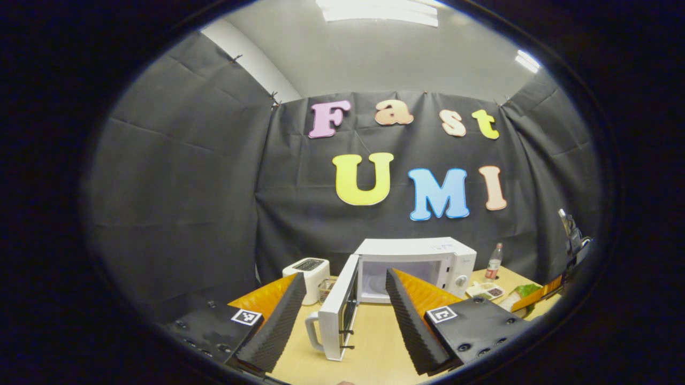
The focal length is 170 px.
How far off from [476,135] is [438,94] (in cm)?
50.3

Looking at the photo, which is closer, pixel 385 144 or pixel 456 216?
pixel 456 216

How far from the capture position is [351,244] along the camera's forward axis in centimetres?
93.7

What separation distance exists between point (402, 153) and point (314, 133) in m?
0.63

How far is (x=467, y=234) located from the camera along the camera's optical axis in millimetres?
823

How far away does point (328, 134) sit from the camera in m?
1.12

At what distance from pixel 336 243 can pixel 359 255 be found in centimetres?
39.9

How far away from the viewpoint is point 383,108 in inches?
42.26

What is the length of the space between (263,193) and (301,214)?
0.32 meters

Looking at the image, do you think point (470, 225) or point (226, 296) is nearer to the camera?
point (226, 296)

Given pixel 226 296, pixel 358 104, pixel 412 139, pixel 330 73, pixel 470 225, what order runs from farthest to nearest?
1. pixel 330 73
2. pixel 358 104
3. pixel 412 139
4. pixel 470 225
5. pixel 226 296

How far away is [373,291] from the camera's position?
1.966 ft

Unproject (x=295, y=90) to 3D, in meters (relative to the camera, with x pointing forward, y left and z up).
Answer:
(2.449, 0.889, 2.172)

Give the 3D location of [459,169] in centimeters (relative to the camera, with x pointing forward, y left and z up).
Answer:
(88.9, -72.8, 18.6)

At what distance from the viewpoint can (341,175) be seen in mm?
1021

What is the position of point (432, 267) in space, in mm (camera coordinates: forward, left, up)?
(565, -355, -328)

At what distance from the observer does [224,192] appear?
0.79 m

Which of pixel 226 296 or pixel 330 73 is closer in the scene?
pixel 226 296

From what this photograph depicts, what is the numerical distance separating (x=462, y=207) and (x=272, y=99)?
5.782 feet

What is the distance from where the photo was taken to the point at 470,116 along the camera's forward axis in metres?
0.94

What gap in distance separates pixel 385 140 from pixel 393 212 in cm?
52.0

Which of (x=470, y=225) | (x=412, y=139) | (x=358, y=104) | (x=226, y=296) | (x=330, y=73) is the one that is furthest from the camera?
(x=330, y=73)

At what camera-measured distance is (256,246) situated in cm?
101.9
